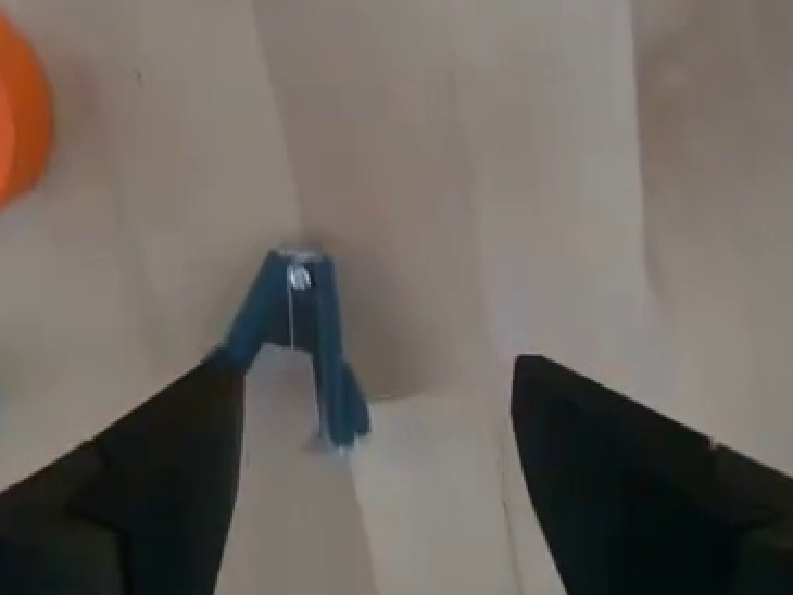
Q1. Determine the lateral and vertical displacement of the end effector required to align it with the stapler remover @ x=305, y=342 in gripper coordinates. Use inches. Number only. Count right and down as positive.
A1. (-0.6, 1.4)

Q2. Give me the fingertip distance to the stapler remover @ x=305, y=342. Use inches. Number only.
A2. 3.6

